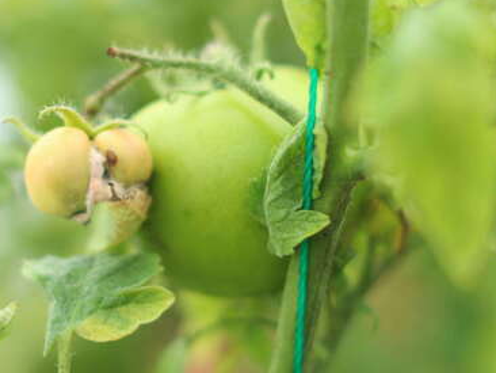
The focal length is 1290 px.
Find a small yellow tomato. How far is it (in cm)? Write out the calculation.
Pixel: (58, 171)
Endpoints: (54, 214), (64, 126)
Apparent size = √((64 - 54)² + (214 - 126)²) = 89 px
Physical size ≈ 2.7 cm
Depth = focal length × physical size / apparent size = 1290 × 2.7 / 89 = 39.1 cm
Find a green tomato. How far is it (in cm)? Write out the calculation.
Pixel: (216, 187)
Endpoints: (210, 293), (221, 90)
Apparent size = √((221 - 210)² + (293 - 90)²) = 203 px
Physical size ≈ 6.6 cm
Depth = focal length × physical size / apparent size = 1290 × 6.6 / 203 = 41.9 cm
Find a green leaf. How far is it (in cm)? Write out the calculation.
Pixel: (441, 128)
Endpoints: (430, 8), (457, 280)
Apparent size = √((457 - 430)² + (280 - 8)²) = 273 px
Physical size ≈ 5.8 cm
Depth = focal length × physical size / apparent size = 1290 × 5.8 / 273 = 27.4 cm
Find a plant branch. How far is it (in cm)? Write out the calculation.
Pixel: (214, 72)
Endpoints: (110, 48), (300, 114)
Apparent size = √((300 - 110)² + (114 - 48)²) = 201 px
Physical size ≈ 6.3 cm
Depth = focal length × physical size / apparent size = 1290 × 6.3 / 201 = 40.4 cm
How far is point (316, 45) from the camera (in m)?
0.366
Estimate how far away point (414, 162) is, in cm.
27.4
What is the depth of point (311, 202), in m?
0.380
